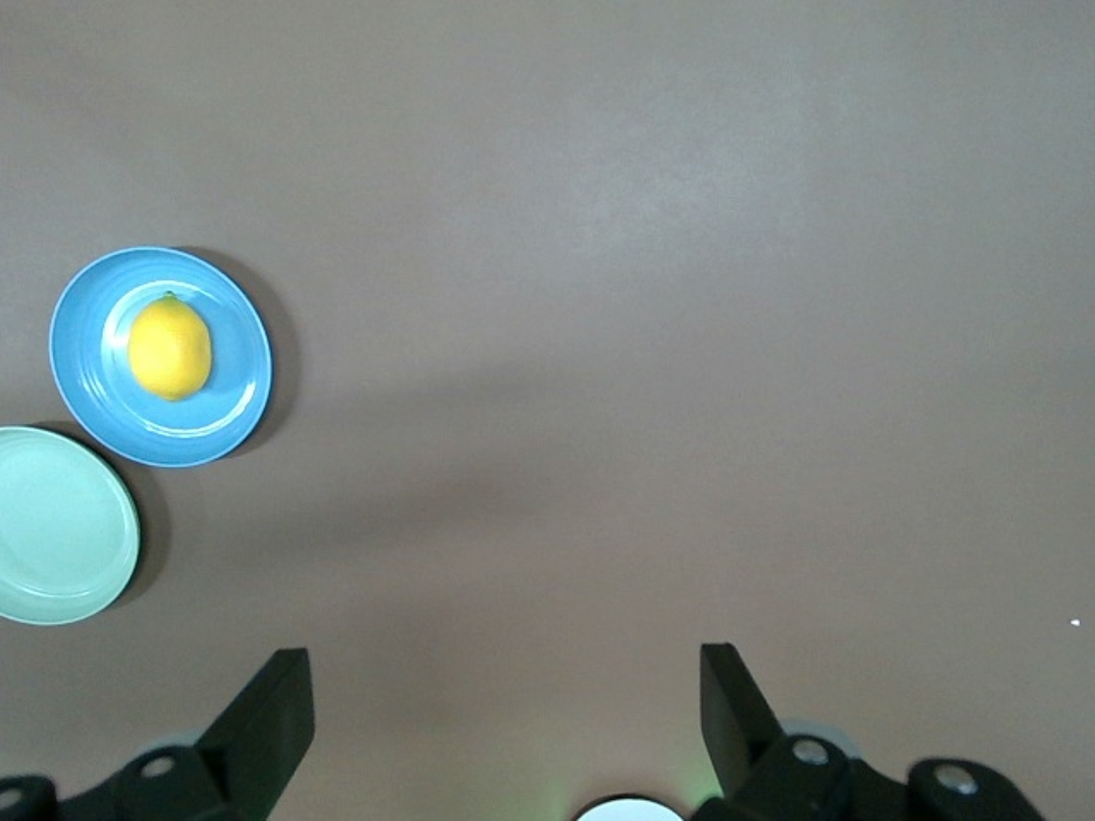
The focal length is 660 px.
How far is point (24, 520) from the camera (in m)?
0.632
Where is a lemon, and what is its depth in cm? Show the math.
Position in the image: (171, 346)
Edge pixels: (139, 381), (201, 319)
Apparent span = sqrt((201 - 139)**2 + (381 - 319)**2) = 88 px
True span ~ 7.1 cm
Depth = focal length * true span / apparent span = 660 * 7.1 / 88 = 53.2 cm
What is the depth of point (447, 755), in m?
0.693
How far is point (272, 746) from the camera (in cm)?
12.8
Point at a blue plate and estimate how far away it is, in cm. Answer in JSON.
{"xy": [103, 411], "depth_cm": 60.3}
